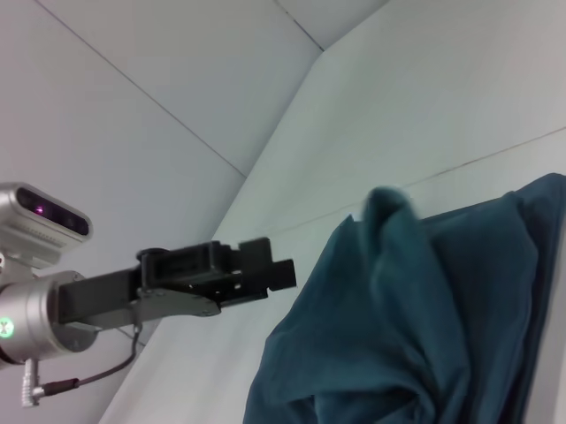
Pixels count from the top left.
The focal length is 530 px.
Would point column 337, row 18 be more than 230 centimeters from the camera in this shot?
A. Yes
B. No
B.
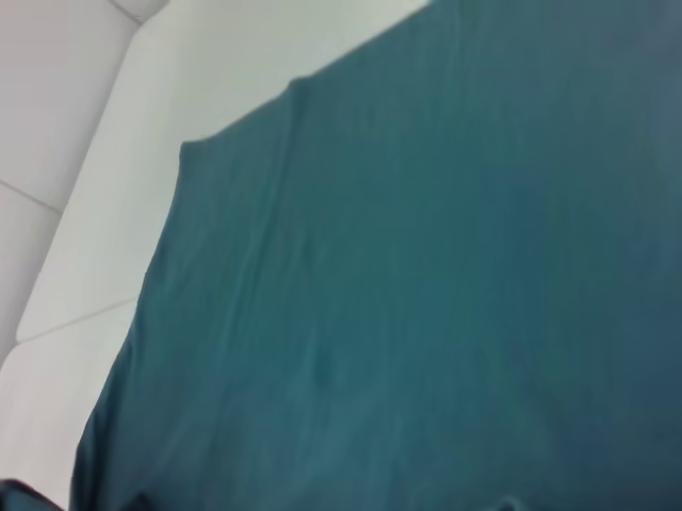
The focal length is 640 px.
Would point column 572, row 122 be more than 61 centimeters from the camera in this shot?
A. No
B. Yes
A.
